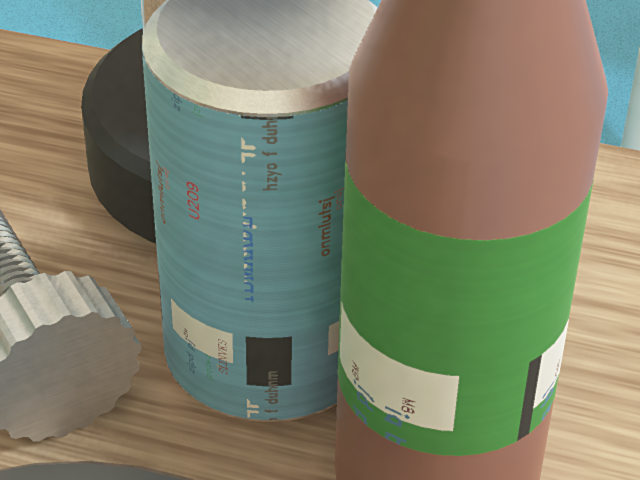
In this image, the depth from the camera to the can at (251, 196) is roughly 39.0 centimetres.
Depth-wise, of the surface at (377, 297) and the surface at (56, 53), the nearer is the surface at (377, 297).
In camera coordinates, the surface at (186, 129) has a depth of 38.4 centimetres.
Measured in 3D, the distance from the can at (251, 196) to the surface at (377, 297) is 4.6 centimetres.
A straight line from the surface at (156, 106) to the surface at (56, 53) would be 21.7 centimetres long.
